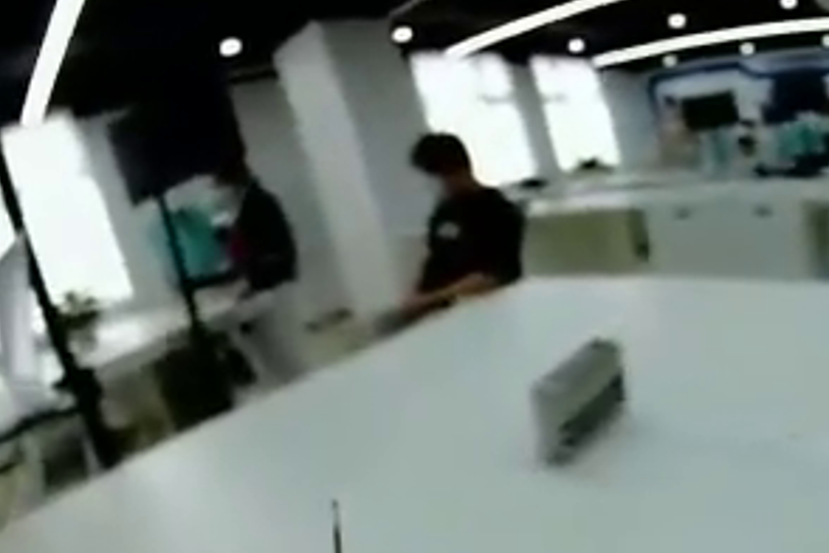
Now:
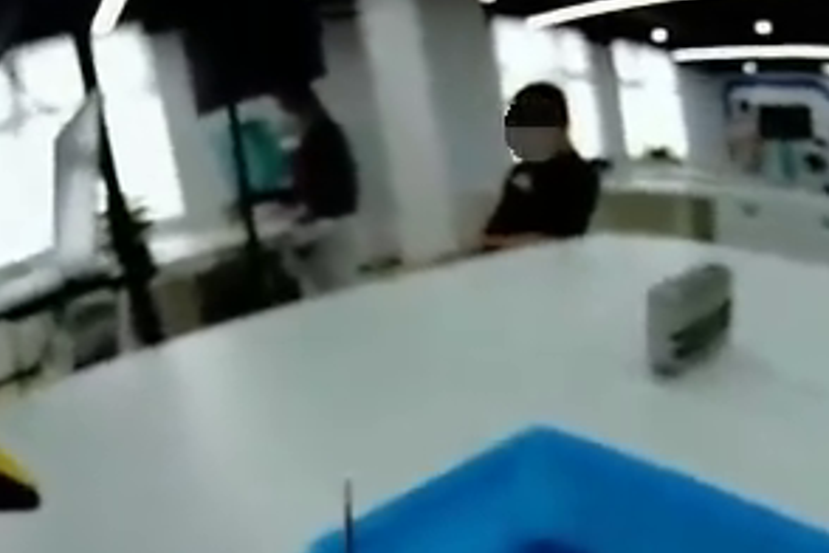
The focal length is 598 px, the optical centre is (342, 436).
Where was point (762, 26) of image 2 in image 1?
[676, 20]
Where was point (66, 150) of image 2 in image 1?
[4, 282]
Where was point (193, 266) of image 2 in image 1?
[144, 357]
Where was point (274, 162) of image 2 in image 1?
[208, 247]
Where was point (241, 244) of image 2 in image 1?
[186, 328]
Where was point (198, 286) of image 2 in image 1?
[154, 371]
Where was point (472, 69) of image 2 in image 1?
[396, 110]
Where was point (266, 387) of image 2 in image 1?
[208, 514]
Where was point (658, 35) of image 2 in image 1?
[575, 45]
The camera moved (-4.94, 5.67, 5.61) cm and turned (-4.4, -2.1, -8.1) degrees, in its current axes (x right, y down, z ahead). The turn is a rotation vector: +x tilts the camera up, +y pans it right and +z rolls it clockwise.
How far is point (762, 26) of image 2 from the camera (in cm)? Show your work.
Same point in image 1: (676, 20)
Lens distortion: too large to triangulate
Depth ~ 350.5 cm
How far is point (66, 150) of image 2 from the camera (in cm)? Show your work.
Same point in image 1: (4, 282)
Lens distortion: too large to triangulate
Depth ~ 80.6 cm
